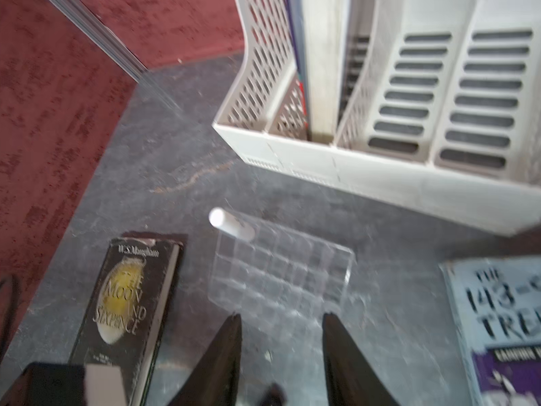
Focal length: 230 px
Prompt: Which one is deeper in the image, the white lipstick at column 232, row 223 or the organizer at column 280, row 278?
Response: The organizer is more distant.

